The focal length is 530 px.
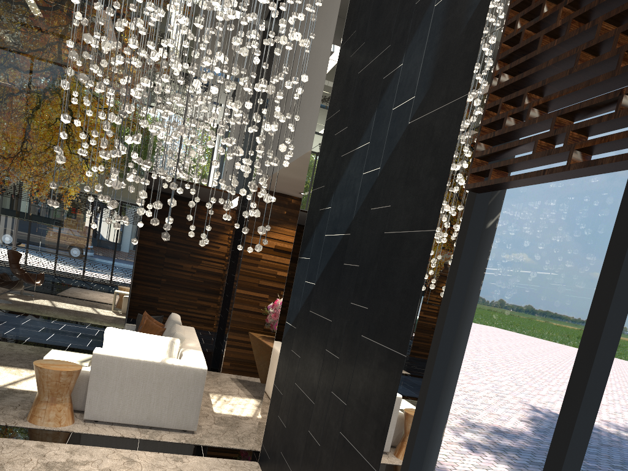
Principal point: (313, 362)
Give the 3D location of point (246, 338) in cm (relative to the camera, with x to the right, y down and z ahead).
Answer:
(-102, -37, 806)

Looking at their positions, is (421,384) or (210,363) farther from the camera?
(210,363)

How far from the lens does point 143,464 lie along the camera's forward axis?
13.8 ft

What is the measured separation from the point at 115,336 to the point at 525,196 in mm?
4148

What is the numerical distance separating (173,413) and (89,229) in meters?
4.82

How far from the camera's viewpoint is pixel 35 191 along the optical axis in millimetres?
7304

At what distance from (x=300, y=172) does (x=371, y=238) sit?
10.5ft

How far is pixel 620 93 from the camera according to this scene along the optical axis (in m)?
1.26

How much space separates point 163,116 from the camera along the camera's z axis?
3.05 meters

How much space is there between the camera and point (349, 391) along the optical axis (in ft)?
9.62

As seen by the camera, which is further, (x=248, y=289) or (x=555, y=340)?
(x=248, y=289)

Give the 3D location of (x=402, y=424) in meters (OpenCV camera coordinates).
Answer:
(0.38, 0.27, 2.29)

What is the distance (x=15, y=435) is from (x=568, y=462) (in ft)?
14.0

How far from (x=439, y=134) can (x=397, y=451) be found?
1423 millimetres

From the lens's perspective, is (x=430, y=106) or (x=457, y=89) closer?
(x=457, y=89)

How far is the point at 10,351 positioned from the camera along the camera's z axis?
676 cm

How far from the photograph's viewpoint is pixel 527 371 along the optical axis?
1582 mm

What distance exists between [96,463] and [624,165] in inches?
153

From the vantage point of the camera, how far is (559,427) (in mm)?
1357

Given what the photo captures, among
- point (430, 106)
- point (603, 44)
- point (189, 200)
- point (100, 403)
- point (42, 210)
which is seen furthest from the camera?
point (189, 200)

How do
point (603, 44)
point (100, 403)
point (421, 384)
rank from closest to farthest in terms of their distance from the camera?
point (603, 44) < point (421, 384) < point (100, 403)

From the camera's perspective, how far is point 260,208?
770cm

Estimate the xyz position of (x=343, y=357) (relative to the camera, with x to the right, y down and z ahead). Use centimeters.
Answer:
(17, -3, 311)
